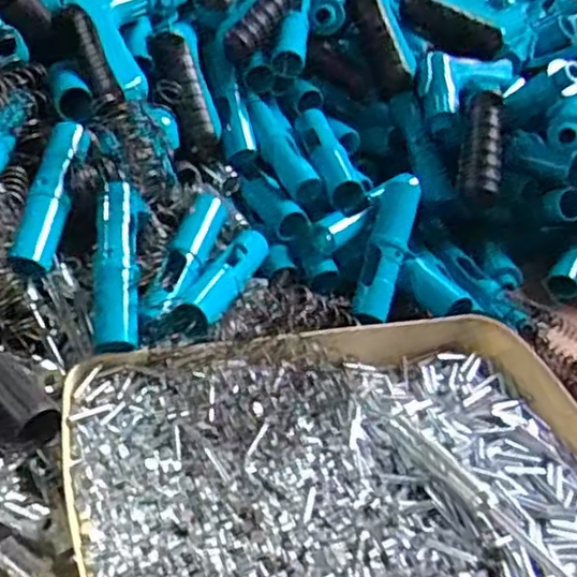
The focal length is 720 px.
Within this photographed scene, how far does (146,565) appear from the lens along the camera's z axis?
0.372m

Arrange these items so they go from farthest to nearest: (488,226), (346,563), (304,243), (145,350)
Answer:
(488,226)
(304,243)
(145,350)
(346,563)

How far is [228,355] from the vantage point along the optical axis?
48.9cm

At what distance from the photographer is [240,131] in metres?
0.642

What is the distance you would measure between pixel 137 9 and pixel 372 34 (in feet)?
0.765

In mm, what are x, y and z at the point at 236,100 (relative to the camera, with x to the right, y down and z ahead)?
(-48, -170, 644)

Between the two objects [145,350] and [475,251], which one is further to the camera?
[475,251]

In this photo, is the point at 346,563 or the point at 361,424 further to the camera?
the point at 361,424

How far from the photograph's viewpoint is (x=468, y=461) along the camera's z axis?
0.478 m

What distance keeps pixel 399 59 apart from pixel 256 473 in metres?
0.436

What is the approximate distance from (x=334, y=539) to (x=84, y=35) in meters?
0.416

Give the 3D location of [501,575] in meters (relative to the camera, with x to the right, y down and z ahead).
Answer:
(0.116, 0.158, 0.412)

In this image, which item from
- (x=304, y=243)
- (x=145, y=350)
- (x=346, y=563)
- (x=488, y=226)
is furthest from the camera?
(x=488, y=226)

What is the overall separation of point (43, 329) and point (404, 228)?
29.8cm

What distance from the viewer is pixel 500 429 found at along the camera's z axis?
51.9 centimetres

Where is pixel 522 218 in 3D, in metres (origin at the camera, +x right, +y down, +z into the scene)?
(0.210, -0.064, 0.674)

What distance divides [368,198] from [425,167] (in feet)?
0.342

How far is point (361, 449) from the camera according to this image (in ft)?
1.554

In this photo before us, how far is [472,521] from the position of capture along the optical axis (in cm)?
44.1

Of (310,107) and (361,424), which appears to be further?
(310,107)

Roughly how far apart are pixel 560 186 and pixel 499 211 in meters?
0.059

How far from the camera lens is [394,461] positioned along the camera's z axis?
0.472 m

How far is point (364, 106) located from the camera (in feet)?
2.352
